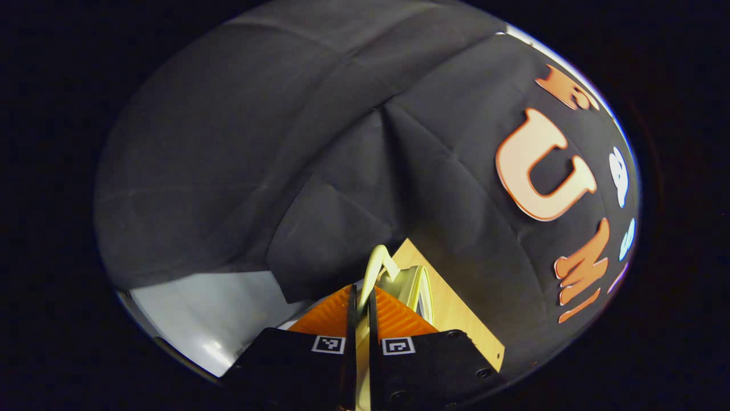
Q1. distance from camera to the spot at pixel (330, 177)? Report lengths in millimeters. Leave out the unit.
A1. 621

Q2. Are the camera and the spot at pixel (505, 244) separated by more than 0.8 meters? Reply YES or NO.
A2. NO.

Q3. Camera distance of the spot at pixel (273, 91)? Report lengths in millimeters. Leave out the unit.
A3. 230

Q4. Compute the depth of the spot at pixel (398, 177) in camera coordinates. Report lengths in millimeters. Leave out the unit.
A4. 625

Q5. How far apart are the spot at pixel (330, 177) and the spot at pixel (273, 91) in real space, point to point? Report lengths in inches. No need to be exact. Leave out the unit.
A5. 16

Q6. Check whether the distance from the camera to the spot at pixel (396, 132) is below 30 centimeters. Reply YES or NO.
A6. NO.

